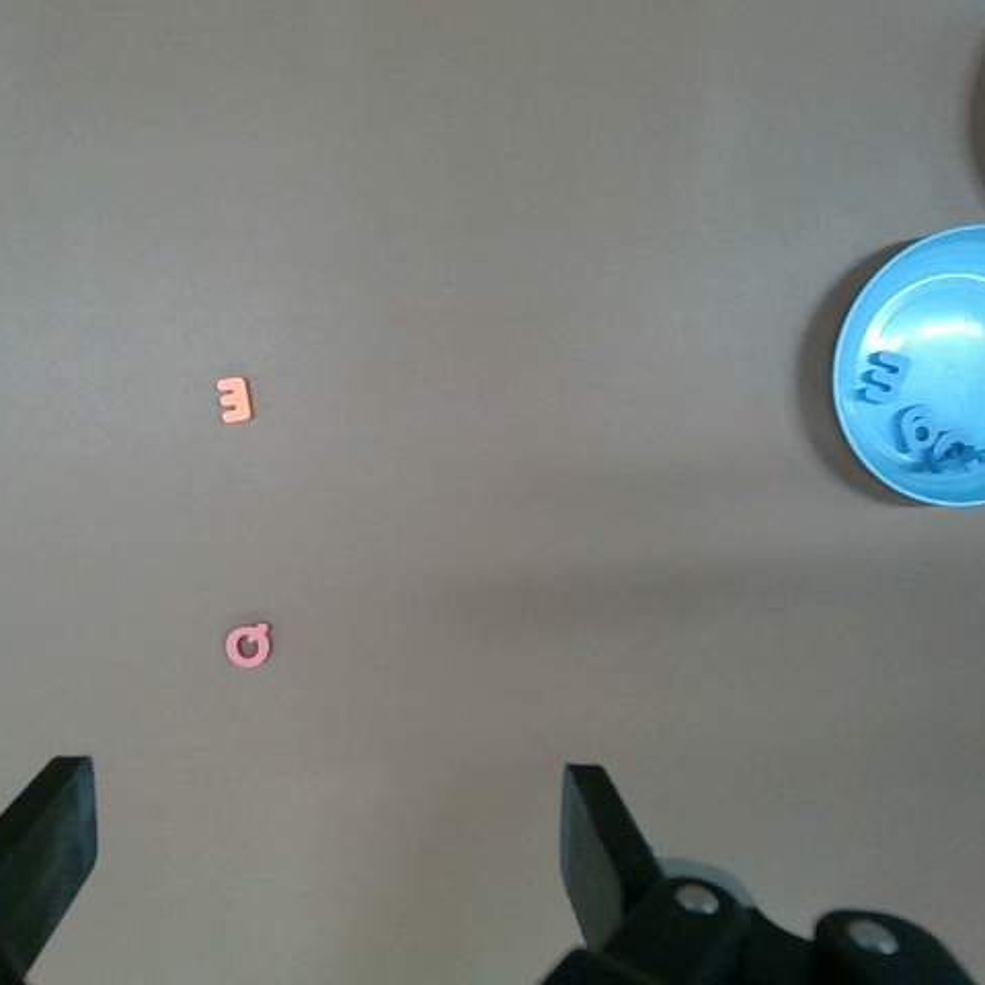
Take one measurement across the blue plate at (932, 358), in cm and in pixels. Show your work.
Physical span ≈ 18.9 cm
Edges: (931, 237), (931, 501)
Apparent span = 501 - 237 = 264 px
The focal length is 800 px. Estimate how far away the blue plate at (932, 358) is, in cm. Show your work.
Depth = focal length * physical span / apparent span = 800 * 18.9 / 264 = 57.3 cm
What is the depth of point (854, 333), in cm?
57.6
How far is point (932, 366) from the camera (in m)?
0.59
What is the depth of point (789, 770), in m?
0.63
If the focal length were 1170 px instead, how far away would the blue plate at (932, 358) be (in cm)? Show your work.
Depth = focal length * physical span / apparent span = 1170 * 18.9 / 264 = 83.8 cm
